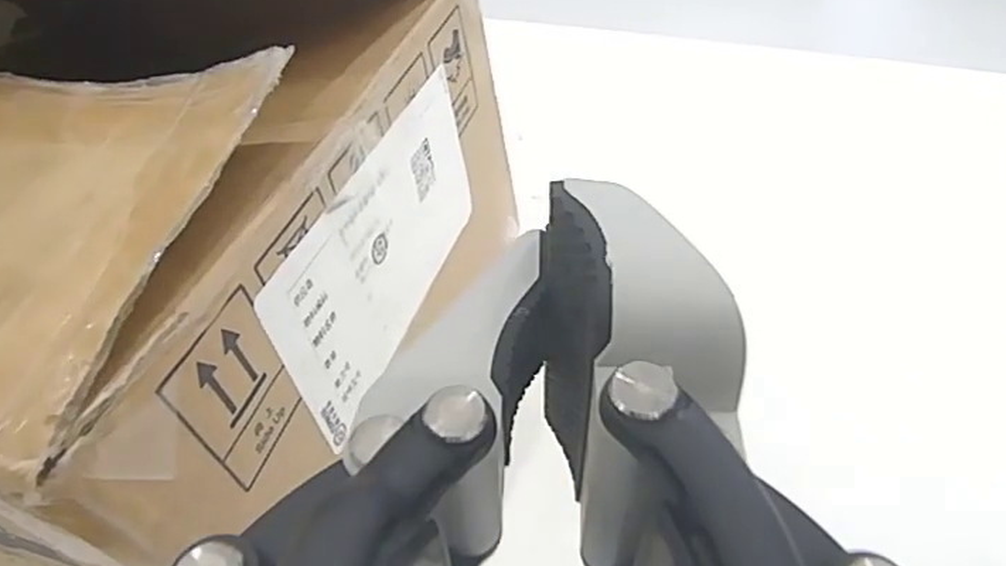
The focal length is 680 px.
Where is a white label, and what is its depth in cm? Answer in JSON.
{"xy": [340, 306], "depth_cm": 20.8}
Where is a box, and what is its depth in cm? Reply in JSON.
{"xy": [51, 321], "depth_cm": 14.8}
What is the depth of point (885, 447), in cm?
28.2
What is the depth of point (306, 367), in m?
0.200
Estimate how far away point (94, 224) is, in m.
0.166
